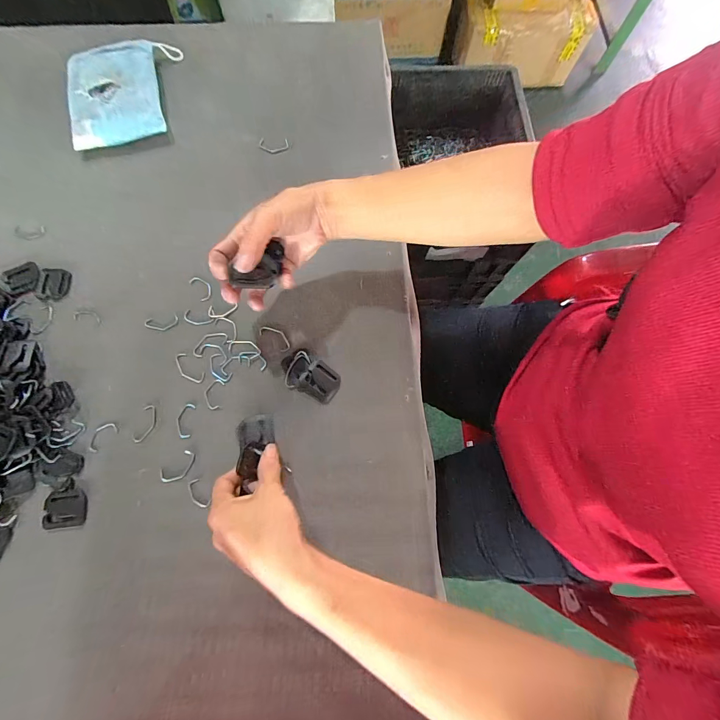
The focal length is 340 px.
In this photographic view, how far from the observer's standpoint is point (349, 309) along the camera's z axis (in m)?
0.40

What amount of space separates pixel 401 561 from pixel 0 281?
54.5 cm

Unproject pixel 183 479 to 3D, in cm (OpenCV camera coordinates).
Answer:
(-17.7, 12.0, 34.3)

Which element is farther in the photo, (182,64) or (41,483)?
(182,64)

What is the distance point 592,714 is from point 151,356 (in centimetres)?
45.1

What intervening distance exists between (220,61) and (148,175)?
0.22m

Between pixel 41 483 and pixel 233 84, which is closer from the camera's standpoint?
pixel 41 483

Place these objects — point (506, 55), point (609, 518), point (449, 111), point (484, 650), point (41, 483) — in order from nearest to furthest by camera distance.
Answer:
1. point (484, 650)
2. point (609, 518)
3. point (41, 483)
4. point (449, 111)
5. point (506, 55)

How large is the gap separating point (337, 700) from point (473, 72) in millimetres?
902

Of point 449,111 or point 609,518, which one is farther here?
point 449,111

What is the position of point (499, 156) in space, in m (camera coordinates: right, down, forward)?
(0.124, -0.181, 0.304)

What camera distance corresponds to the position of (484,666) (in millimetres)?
202

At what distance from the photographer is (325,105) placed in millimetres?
516

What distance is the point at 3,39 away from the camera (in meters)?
0.51

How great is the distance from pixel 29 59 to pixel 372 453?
0.80 m

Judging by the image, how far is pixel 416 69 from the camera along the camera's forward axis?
0.61 metres

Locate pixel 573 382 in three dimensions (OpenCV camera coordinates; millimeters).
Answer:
(203, 21, 325)

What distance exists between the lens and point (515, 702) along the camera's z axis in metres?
0.19

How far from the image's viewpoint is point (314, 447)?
35.5 centimetres

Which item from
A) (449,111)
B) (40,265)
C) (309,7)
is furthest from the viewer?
(309,7)

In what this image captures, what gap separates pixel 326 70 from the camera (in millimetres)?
514

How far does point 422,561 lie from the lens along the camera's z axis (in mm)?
327

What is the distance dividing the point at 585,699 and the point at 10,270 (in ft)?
2.13
